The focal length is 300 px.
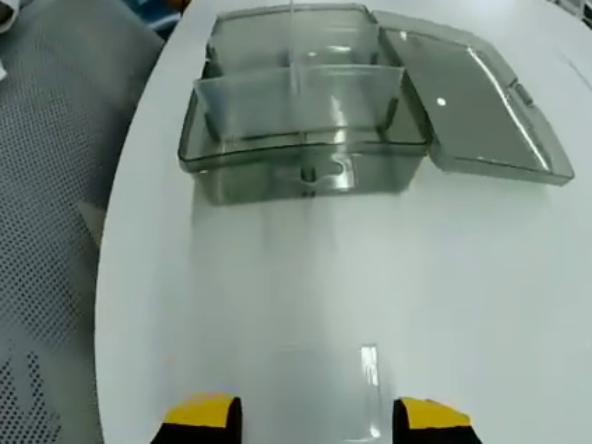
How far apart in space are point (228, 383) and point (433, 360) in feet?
0.332

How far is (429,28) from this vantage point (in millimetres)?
198

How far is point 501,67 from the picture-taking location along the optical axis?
0.182m

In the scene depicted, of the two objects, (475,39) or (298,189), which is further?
(475,39)

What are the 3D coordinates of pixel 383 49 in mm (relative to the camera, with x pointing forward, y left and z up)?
(172, -56, 121)

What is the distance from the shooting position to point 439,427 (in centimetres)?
6.4

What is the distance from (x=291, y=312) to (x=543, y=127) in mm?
215

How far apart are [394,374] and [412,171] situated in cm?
10.0

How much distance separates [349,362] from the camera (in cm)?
12.4

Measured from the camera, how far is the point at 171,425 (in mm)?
69

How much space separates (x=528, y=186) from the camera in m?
0.162

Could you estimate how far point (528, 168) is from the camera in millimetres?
128

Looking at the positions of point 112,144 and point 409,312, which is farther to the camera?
point 112,144

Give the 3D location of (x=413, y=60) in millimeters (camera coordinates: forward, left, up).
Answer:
(180, -81, 121)

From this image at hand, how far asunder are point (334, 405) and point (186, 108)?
8.72 inches

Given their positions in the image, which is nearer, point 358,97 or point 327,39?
point 358,97

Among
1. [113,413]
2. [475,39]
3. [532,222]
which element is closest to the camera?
[113,413]

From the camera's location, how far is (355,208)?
159 mm

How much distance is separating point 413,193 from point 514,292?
0.084m

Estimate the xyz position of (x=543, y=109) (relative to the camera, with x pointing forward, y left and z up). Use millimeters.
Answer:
(200, -237, 126)

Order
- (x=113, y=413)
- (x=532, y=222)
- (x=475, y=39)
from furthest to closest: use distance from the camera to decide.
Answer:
(x=475, y=39) → (x=532, y=222) → (x=113, y=413)

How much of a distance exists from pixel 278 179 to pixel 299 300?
0.060 m

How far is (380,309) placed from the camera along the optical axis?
0.442ft
